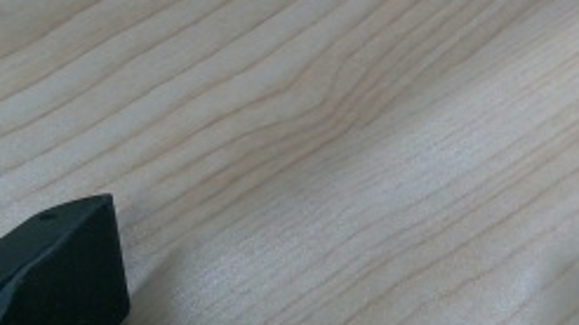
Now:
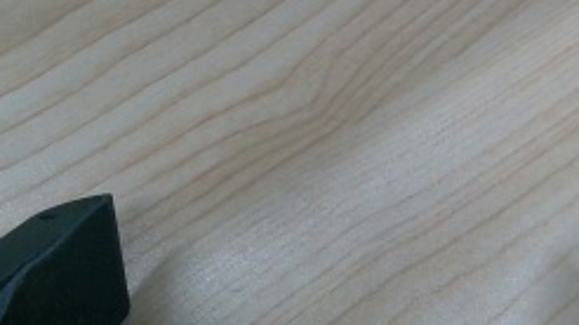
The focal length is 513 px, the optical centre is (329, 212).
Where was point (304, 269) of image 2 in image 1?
[312, 273]
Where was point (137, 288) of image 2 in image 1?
[140, 289]
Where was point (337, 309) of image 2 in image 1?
[345, 313]
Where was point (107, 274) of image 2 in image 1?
on the gripper
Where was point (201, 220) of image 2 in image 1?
[208, 222]
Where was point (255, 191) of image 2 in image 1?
[263, 194]
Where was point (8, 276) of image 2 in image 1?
on the gripper
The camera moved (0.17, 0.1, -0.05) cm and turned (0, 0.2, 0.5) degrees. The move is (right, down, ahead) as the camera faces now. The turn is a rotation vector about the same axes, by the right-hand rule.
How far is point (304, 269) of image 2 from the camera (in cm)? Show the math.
Match in image 1: (312, 273)
Lens distortion: small
Without the rotation = (312, 273) rotated by (0, -0.2, -0.5) degrees = (311, 273)
Shift in x = 311 − 304 = 7 px, too small to triangulate
Depth by eye ≈ 13.2 cm
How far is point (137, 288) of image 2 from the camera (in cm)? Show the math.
Match in image 1: (140, 289)
Lens distortion: small
Without the rotation = (140, 289) rotated by (0, -0.2, -0.5) degrees = (139, 291)
Shift in y = 291 − 288 = 3 px, too small to triangulate
Depth by eye ≈ 12.4 cm
